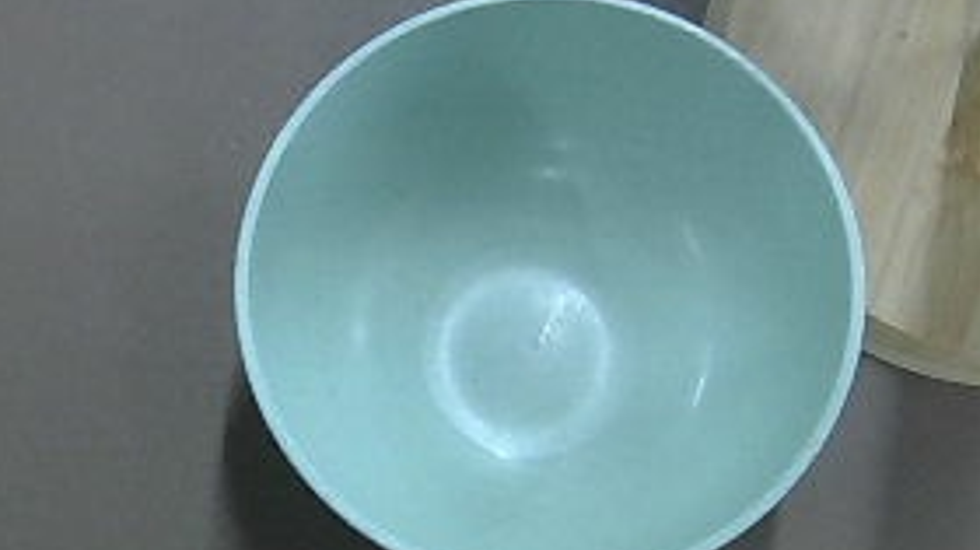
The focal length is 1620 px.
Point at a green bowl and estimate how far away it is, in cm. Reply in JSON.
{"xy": [554, 239], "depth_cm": 39.6}
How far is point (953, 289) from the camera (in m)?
0.392
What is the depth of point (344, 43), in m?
0.419
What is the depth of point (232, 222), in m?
0.413
